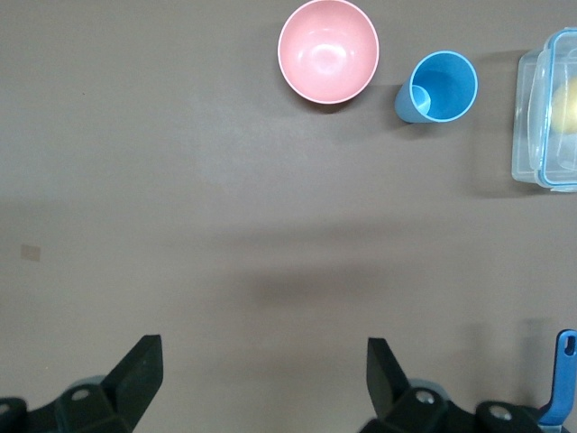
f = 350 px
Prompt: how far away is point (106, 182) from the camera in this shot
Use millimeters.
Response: I'd say 535 millimeters.

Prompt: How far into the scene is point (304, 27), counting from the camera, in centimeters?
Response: 48.4 centimeters from the camera.

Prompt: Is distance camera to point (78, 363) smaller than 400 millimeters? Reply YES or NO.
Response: NO.

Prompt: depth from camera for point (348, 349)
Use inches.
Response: About 22.6 inches from the camera.

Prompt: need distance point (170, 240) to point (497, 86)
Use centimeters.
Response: That's roughly 55.7 centimeters.

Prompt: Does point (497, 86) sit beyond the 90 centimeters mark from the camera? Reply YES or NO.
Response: NO.

